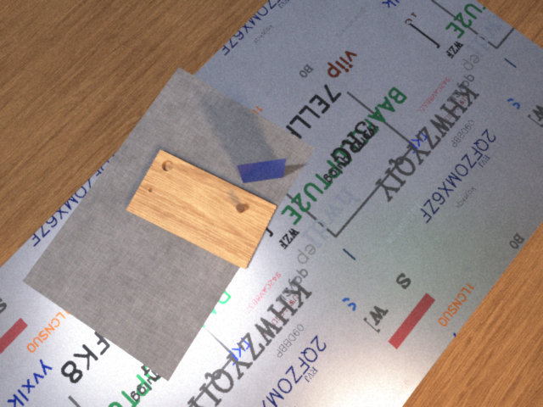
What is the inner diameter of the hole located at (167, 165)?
1.6 cm
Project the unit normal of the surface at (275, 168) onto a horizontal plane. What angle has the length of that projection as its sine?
90°
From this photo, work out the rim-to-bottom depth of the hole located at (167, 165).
0.8 cm
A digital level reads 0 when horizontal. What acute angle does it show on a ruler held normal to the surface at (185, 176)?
90°
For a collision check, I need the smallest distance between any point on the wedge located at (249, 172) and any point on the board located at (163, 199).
1.0 cm
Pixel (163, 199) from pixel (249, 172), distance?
13.2 cm
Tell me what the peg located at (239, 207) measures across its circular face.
1.0 cm
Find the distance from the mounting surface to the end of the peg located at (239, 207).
1.8 cm
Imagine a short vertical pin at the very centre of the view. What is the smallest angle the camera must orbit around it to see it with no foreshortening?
81°
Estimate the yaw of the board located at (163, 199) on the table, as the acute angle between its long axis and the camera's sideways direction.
26°
